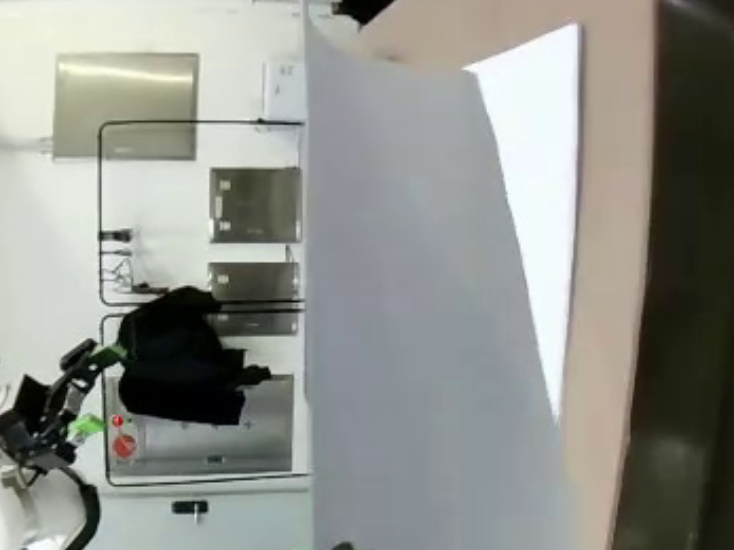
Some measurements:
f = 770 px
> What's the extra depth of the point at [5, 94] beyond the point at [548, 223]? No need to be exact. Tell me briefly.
Something like 3.7 m.
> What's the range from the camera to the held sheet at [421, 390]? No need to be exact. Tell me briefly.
That's 0.2 m.
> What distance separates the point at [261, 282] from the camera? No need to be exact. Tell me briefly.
About 4.4 m.
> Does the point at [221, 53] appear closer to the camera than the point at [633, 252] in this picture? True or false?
False
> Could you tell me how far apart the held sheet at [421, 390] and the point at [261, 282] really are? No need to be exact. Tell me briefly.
They're about 4.3 m apart.
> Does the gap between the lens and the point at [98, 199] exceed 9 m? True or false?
False
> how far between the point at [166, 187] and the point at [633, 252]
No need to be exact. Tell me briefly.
About 4.2 m.
